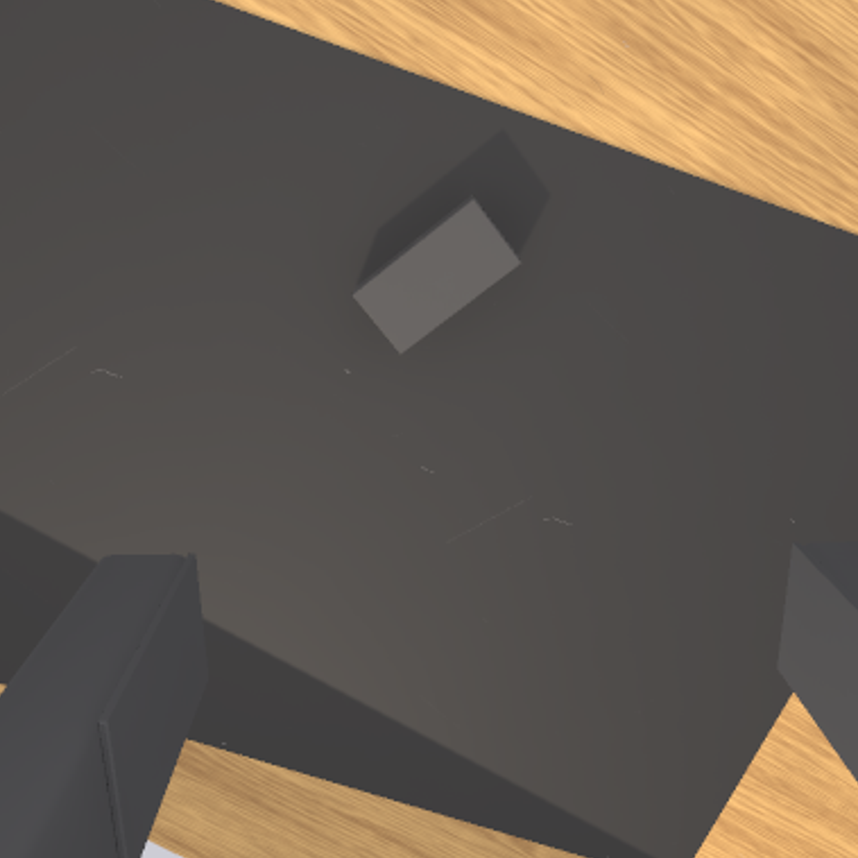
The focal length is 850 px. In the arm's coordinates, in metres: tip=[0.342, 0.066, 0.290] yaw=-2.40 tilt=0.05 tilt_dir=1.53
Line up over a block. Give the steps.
Block: pixel (435, 275)
Where the gripper would land: (457, 275)
Offset right in the picture ≈ -0.008 m
Offset up in the picture ≈ 0.000 m
Picture right, in the arm's axes = (cos(yaw), sin(yaw)) = (cos(-2.40), sin(-2.40)) = (-0.737, -0.675)
Picture up, in the arm's axes = (-sin(yaw), cos(yaw)) = (0.675, -0.737)
Move = offset right × picture right + offset up × picture up = -0.008 × (-0.737, -0.675) + 0.000 × (0.675, -0.737) = (0.006, 0.005) m
Goal = tip + move = (0.342, 0.066) + (0.006, 0.005) = (0.348, 0.071) m
Distance to move = √(0.006² + 0.005²) = 0.008 m
Lined up to begin with (within 0.02 m)? 0.008 < 0.02, so yes
